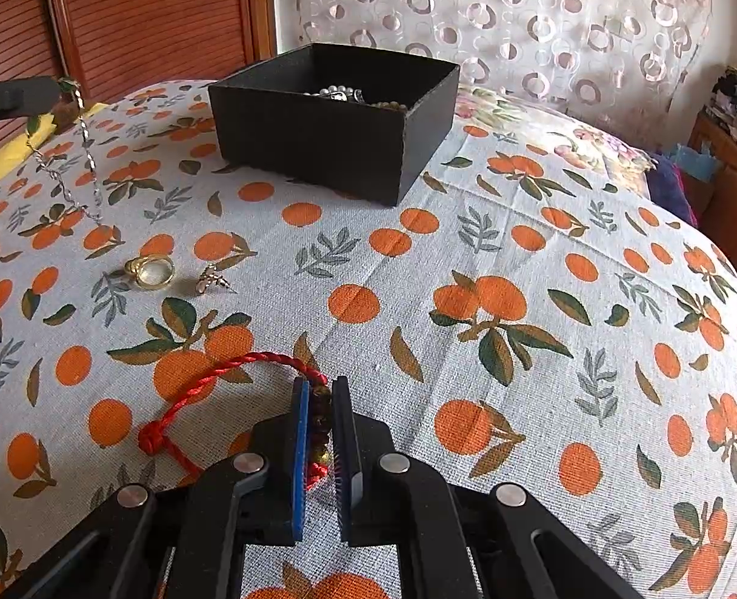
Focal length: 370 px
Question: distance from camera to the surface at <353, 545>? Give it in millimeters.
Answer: Approx. 68 millimeters.

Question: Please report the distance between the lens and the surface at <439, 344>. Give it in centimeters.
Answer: Approx. 14.7 centimeters.

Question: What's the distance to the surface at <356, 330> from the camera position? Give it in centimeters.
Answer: Approx. 14.8 centimeters.

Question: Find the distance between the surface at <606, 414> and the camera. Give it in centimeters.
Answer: Approx. 12.9 centimeters.

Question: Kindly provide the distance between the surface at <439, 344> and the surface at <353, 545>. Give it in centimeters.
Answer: Approx. 9.1 centimeters.

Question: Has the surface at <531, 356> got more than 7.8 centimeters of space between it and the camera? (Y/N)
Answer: Y.

